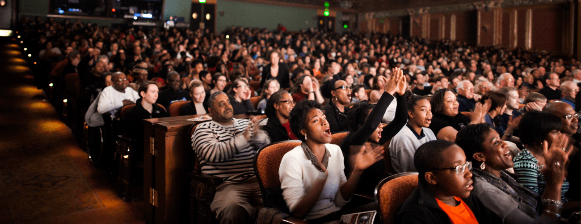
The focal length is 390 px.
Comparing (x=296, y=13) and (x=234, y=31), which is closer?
(x=234, y=31)

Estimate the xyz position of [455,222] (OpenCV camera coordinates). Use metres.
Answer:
(0.59, 0.39, 1.40)

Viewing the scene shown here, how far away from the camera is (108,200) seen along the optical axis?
3.16m

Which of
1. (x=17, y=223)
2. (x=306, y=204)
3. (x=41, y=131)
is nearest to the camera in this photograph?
(x=306, y=204)

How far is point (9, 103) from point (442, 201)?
762cm

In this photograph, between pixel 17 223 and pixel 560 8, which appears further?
pixel 560 8

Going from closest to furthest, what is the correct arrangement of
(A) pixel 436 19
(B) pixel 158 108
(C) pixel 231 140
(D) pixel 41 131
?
(C) pixel 231 140, (B) pixel 158 108, (D) pixel 41 131, (A) pixel 436 19

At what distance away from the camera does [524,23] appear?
579 inches

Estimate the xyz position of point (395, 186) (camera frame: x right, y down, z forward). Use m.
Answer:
(0.42, 0.29, 1.56)

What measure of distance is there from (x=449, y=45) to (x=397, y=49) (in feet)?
8.75

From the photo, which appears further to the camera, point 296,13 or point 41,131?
point 296,13

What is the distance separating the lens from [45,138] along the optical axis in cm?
493

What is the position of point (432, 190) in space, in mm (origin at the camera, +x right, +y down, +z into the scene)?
(516, 283, 1432)

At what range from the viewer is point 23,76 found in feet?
29.8

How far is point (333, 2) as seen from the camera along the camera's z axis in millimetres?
19781

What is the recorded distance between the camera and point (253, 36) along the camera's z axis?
13547mm

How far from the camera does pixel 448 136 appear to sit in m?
2.56

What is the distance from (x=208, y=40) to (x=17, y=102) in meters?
5.77

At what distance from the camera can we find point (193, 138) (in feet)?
7.55

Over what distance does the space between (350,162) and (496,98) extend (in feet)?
6.61

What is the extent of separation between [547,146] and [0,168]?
174 inches

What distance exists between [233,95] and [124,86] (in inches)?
43.6

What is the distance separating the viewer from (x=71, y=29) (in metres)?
11.0
